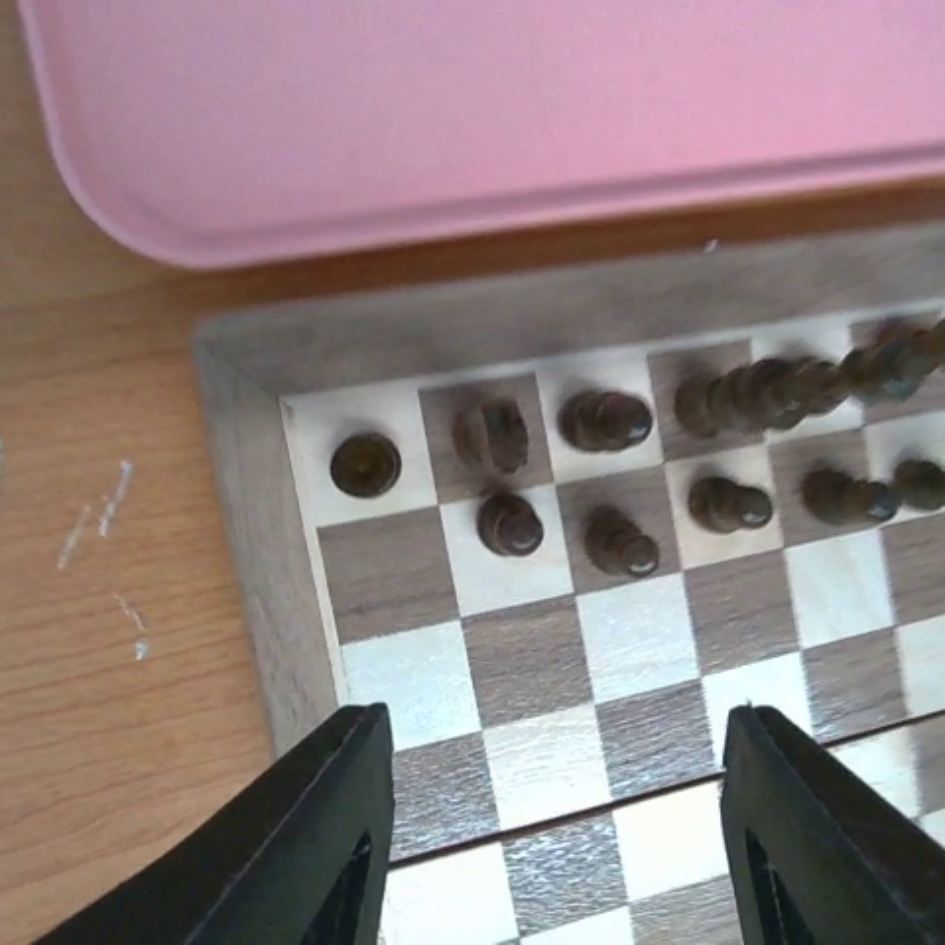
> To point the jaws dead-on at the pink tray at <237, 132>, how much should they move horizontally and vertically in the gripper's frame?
left: 3.4 inches / up: 2.7 inches
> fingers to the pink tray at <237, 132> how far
7.5 inches
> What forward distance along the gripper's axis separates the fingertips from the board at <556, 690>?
3.5 inches
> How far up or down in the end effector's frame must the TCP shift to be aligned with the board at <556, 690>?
down: 2.6 inches
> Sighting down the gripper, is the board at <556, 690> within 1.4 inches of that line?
no
